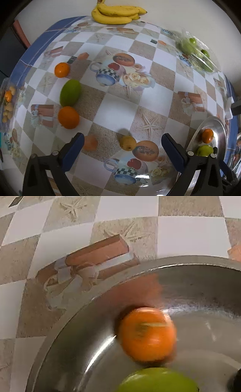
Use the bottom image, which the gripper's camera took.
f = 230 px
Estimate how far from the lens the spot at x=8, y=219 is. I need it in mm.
299 mm.
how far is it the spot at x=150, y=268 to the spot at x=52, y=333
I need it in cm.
8.1 cm.
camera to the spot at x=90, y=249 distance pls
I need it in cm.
22.4 cm.
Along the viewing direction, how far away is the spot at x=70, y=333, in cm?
15.8 cm.
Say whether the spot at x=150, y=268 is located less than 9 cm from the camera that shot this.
No.
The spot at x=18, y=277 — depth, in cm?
23.5 cm.
